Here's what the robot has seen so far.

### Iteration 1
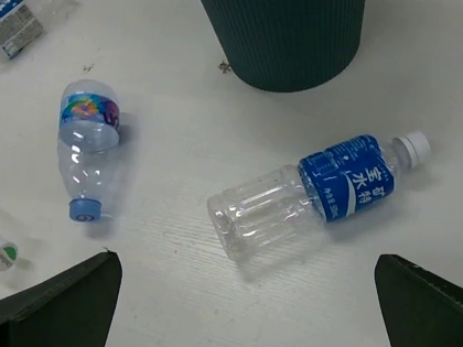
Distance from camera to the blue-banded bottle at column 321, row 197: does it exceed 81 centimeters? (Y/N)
N
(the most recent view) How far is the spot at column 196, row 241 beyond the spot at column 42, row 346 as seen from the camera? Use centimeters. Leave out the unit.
34.0

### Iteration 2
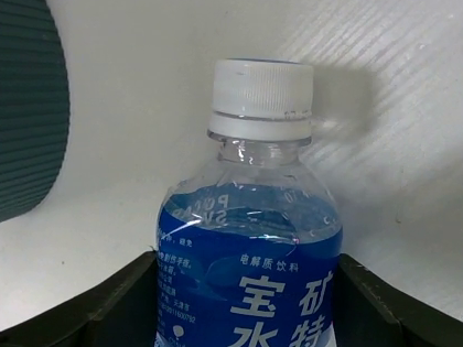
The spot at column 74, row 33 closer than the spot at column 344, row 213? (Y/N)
N
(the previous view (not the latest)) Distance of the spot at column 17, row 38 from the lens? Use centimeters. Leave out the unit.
66.1
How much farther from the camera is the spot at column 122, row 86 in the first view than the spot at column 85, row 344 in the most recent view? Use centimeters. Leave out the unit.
50.6
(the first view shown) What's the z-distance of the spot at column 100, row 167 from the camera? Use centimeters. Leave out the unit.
47.7
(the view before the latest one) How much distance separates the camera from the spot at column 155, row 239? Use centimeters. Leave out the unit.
44.9
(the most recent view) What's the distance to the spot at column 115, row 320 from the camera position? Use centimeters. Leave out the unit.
8.8
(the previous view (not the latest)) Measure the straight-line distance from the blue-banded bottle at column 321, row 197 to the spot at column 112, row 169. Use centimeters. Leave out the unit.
25.8
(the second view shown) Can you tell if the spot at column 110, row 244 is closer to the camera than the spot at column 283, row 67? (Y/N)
N
